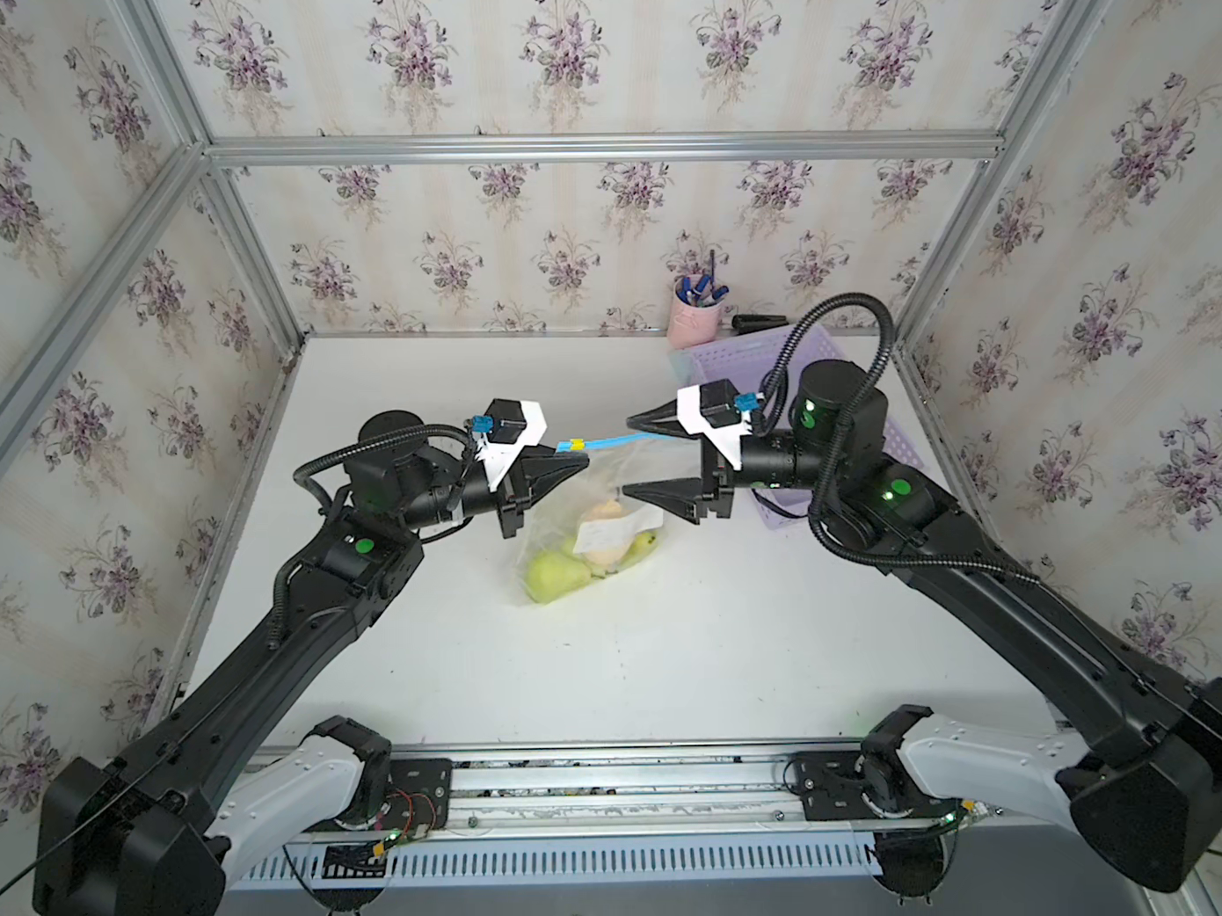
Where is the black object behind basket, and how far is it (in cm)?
(743, 323), 124.4 cm
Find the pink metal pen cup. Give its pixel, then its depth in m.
(687, 324), 1.150 m
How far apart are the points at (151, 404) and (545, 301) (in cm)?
64.7
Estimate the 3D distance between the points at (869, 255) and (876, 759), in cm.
82.6
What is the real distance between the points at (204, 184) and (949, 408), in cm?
129.1
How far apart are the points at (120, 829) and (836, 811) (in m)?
0.70
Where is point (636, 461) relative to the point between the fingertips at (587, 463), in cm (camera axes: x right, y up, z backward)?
5.4, -0.1, -3.9
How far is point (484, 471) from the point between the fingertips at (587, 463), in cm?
10.9
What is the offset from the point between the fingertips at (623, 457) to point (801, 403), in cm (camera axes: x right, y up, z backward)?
14.4, 5.3, 8.2
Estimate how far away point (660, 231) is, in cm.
112.0
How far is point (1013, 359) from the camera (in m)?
0.99
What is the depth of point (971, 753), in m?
0.57
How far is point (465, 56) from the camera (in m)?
0.89
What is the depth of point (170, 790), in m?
0.40
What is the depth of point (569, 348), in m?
1.23
